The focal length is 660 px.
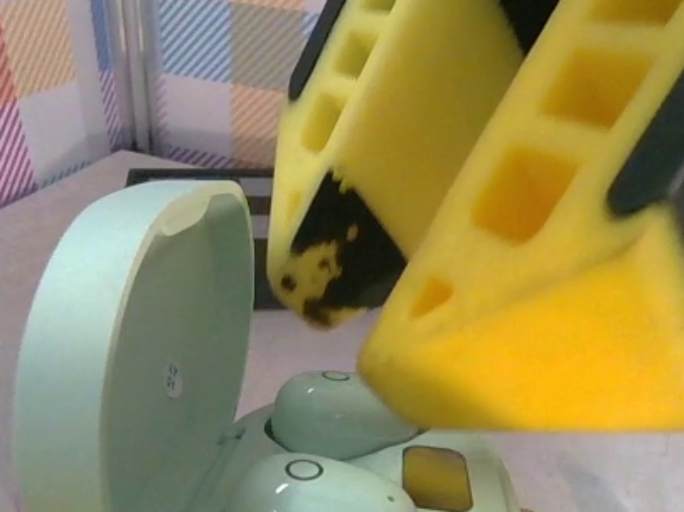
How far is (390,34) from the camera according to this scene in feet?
0.321

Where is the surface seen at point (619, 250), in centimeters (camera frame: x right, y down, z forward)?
(2.3, 0.0, 5.4)

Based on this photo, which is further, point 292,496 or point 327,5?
point 327,5

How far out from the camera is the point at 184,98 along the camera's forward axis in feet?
2.644

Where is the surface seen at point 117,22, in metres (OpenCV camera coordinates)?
(-0.251, -0.260, 0.758)

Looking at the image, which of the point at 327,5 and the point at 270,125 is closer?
the point at 327,5

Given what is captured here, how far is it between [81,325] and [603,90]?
0.175 ft

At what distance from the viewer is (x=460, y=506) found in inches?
2.91

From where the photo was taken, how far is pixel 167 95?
811 millimetres

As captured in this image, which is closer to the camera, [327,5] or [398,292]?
[398,292]

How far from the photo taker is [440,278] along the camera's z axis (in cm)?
7.1

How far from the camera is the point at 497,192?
7.0 cm

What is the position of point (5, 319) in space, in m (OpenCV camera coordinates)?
(-0.239, 0.045, 0.468)

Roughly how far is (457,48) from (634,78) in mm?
44

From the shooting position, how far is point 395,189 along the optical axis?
0.341ft

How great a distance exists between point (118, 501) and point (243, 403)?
0.356m

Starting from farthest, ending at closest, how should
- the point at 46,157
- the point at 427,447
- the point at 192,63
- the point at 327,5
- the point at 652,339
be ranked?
the point at 192,63
the point at 46,157
the point at 327,5
the point at 427,447
the point at 652,339

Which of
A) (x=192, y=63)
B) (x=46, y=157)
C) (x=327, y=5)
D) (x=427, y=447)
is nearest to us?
(x=427, y=447)

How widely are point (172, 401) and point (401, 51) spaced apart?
0.059 m

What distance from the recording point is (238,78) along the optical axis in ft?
2.533

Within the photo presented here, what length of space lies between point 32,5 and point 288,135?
65.5 centimetres

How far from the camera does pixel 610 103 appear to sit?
66 millimetres

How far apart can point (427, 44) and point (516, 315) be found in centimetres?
5.3
